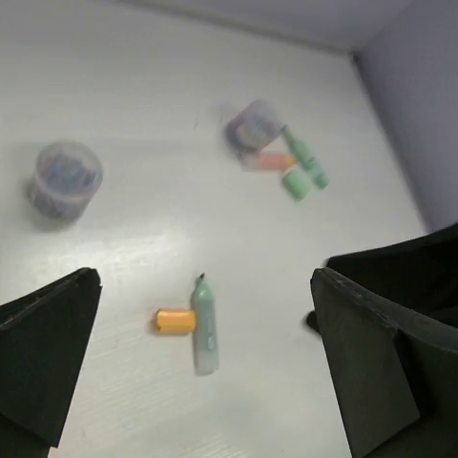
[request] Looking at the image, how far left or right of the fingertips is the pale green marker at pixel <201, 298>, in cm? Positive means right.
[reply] -1.2
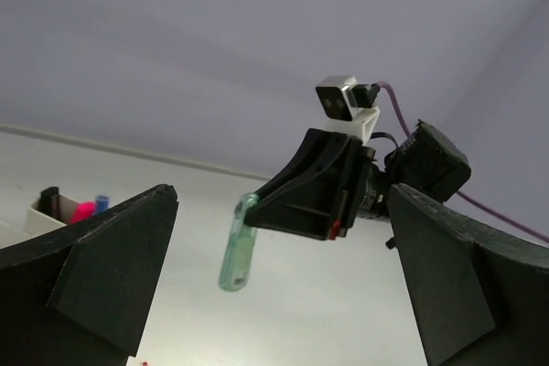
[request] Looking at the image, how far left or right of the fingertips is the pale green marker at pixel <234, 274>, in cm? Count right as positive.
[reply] -4.3
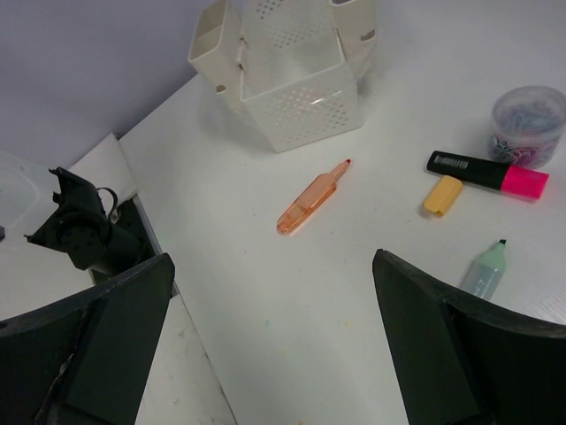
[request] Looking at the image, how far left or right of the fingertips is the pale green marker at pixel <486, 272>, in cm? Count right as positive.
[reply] 17.8
